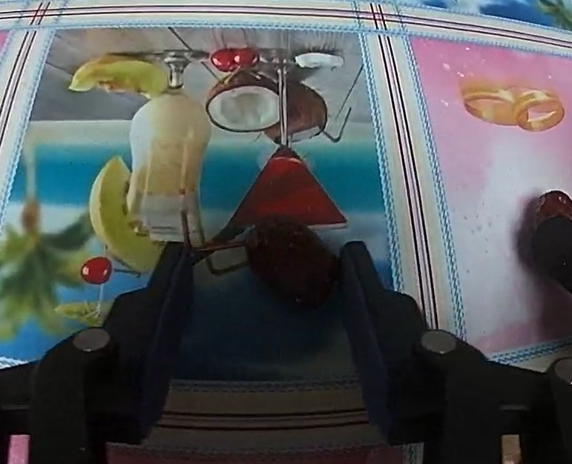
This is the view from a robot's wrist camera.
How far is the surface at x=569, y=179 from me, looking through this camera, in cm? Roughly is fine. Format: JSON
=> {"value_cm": 16}
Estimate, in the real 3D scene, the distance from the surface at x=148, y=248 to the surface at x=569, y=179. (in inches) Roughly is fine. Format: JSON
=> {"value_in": 6}
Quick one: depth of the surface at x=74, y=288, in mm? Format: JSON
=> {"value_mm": 123}
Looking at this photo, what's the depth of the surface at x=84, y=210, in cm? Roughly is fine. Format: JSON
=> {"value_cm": 13}
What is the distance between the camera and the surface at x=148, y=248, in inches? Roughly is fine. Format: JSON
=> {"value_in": 5}
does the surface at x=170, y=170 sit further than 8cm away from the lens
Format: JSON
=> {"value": true}
